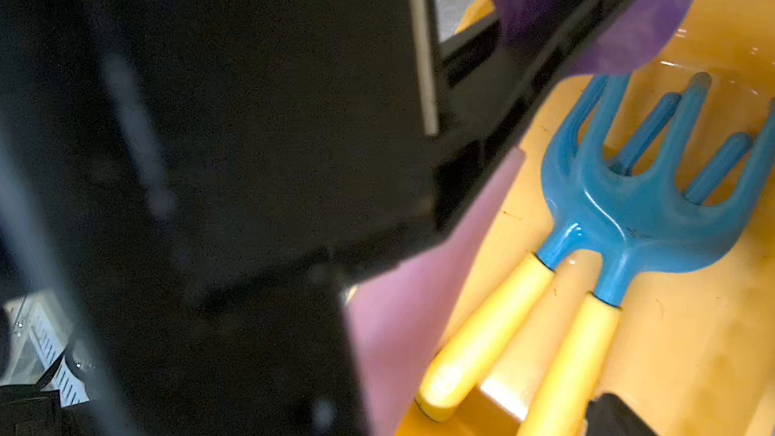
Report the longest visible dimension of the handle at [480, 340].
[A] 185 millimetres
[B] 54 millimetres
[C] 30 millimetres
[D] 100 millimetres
D

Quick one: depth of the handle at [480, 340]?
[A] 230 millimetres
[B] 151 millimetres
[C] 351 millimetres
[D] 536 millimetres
A

